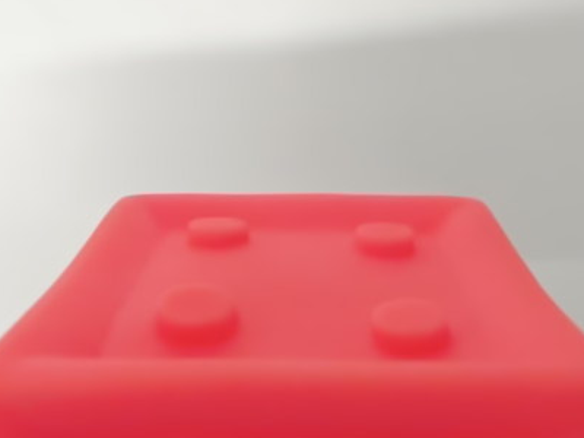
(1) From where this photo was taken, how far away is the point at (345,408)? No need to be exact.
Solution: Approximately 7 centimetres.
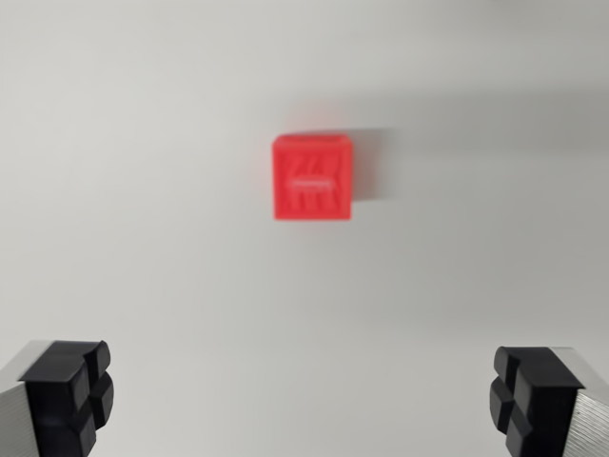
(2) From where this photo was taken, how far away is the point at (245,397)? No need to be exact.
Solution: Approximately 43 centimetres.
